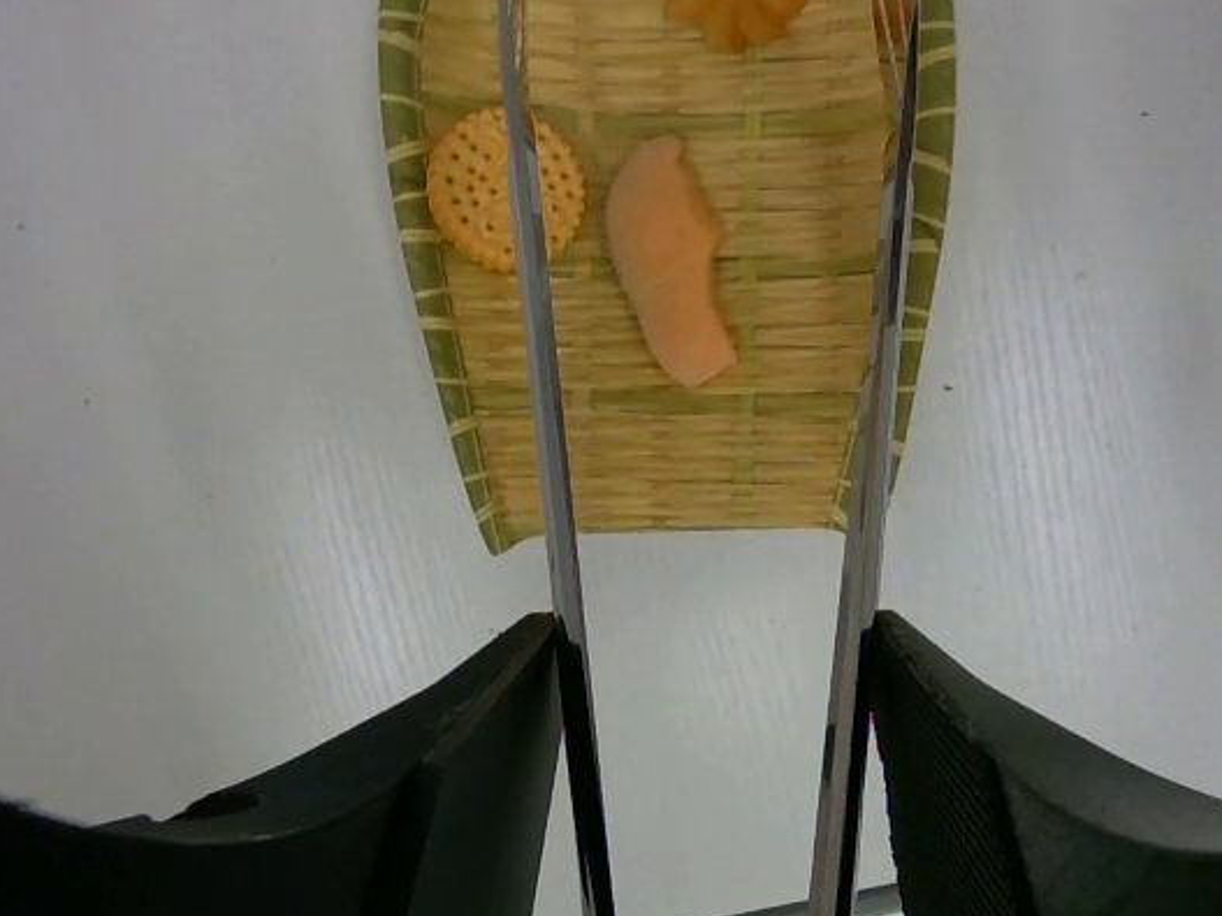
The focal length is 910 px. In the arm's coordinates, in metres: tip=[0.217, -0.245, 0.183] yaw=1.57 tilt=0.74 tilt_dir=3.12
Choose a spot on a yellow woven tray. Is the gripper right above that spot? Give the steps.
Yellow woven tray: pixel (782, 124)
Going straight down, the gripper lands at: (709, 519)
Offset right in the image ≈ 0.024 m
Offset up in the image ≈ 0.126 m
Image right, in the arm's axes = (cos(yaw), sin(yaw)) = (cos(1.57), sin(1.57)) = (0.001, 1.000)
Image up, in the arm's axes = (-sin(yaw), cos(yaw)) = (-1.000, 0.001)
Move = offset right × image right + offset up × image up = 0.024 × (0.001, 1.000) + 0.126 × (-1.000, 0.001) = (-0.126, 0.024) m
Goal = tip + move = (0.217, -0.245) + (-0.126, 0.024) = (0.091, -0.221) m
Length of the move = √((-0.126)² + 0.024²) = 0.128 m
Lined up (within 0.02 m)? 0.128 ≥ 0.02, so no
